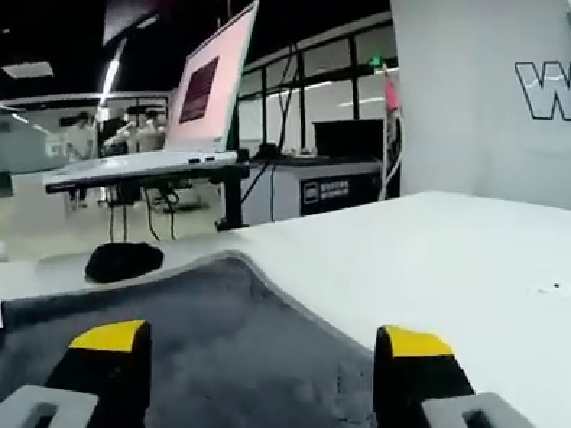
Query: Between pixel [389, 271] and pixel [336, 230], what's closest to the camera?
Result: Pixel [389, 271]
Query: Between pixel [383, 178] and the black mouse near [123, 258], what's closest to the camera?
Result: The black mouse near [123, 258]
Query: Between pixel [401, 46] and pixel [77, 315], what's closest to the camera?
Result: Pixel [77, 315]
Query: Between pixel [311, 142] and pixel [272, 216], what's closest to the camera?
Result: Pixel [272, 216]
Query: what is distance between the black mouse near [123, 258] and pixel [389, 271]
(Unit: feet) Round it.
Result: 1 foot
